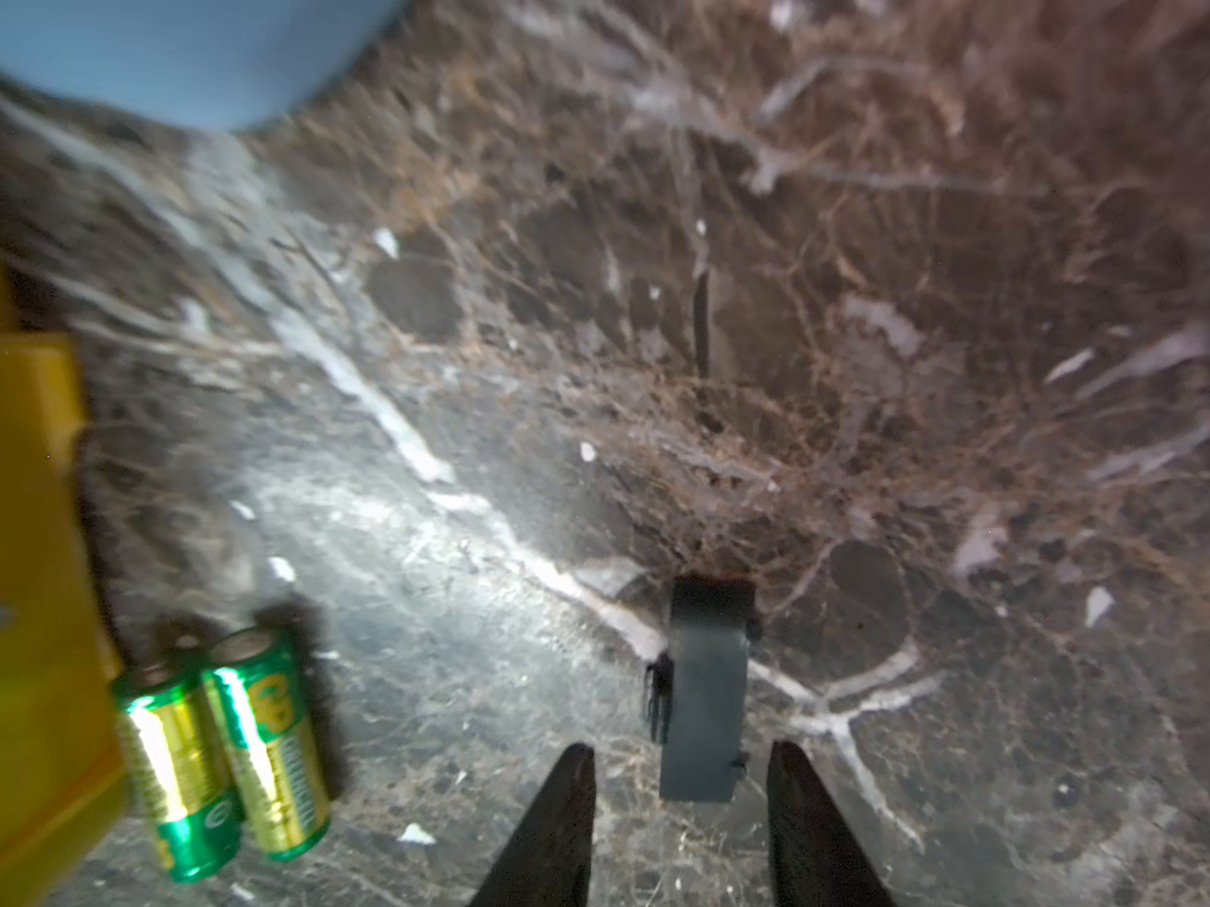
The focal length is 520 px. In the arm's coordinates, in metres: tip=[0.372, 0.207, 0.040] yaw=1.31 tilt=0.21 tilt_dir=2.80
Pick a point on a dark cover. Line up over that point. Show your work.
Dark cover: at (704, 676)
Spot straight below the gripper: (678, 700)
Error right in the picture ≈ 0.006 m
Error up in the picture ≈ 0.006 m
Picture right, in the arm's axes = (cos(yaw), sin(yaw)) = (cos(1.31), sin(1.31)) = (0.258, 0.966)
Picture up, in the arm's axes = (-sin(yaw), cos(yaw)) = (-0.966, 0.258)
Move = error right × picture right + error up × picture up = 0.006 × (0.258, 0.966) + 0.006 × (-0.966, 0.258) = (-0.004, 0.007) m
New position = tip + move = (0.372, 0.207) + (-0.004, 0.007) = (0.368, 0.214) m
Length of the move = √((-0.004)² + 0.007²) = 0.008 m
Already lined up (within 0.02 m)? 0.008 < 0.02, so yes
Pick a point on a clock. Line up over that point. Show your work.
Clock: at (171, 55)
Spot straight below the gripper: (678, 700)
Error right in the picture ≈ -0.054 m
Error up in the picture ≈ 0.099 m
Picture right, in the arm's axes = (cos(yaw), sin(yaw)) = (cos(1.31), sin(1.31)) = (0.258, 0.966)
Picture up, in the arm's axes = (-sin(yaw), cos(yaw)) = (-0.966, 0.258)
Move = error right × picture right + error up × picture up = -0.054 × (0.258, 0.966) + 0.099 × (-0.966, 0.258) = (-0.110, -0.027) m
New position = tip + move = (0.372, 0.207) + (-0.110, -0.027) = (0.262, 0.180) m
Length of the move = √((-0.110)² + (-0.027)²) = 0.113 m
Already lined up (within 0.02 m)? 0.113 ≥ 0.02, so no
